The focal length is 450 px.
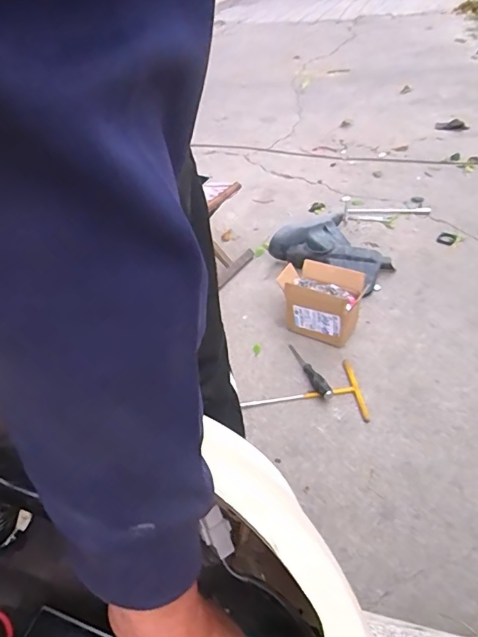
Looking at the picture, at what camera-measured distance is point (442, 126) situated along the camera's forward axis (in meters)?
2.059

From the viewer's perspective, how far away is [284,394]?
1072 mm

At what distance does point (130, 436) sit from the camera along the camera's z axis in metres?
0.162

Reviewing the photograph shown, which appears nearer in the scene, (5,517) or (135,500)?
(135,500)

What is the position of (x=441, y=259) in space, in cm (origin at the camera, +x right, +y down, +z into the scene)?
(62.7, -18.2, 139.1)

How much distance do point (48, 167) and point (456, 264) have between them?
4.736 ft

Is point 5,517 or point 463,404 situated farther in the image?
point 463,404

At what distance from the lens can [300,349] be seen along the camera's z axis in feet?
3.817

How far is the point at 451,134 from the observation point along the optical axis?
200.9cm

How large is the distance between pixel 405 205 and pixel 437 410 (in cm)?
87.7

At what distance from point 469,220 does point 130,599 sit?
1.631 metres

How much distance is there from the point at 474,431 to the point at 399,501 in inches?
9.58

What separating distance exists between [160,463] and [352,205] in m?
1.639

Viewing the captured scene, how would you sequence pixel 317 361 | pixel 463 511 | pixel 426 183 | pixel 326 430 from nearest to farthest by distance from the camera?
pixel 463 511 < pixel 326 430 < pixel 317 361 < pixel 426 183

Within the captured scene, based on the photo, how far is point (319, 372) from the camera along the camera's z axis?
43.46 inches

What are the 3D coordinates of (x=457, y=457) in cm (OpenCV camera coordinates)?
(44.2, 28.2, 90.9)

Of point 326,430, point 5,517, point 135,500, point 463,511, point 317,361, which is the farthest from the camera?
point 317,361

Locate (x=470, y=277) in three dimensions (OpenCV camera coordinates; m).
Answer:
(0.670, -0.118, 1.300)

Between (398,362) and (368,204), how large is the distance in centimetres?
77.4

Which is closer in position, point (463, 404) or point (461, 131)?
point (463, 404)

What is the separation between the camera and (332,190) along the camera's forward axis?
5.833ft

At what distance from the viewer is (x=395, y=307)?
127.2 centimetres

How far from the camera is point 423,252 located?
1430mm
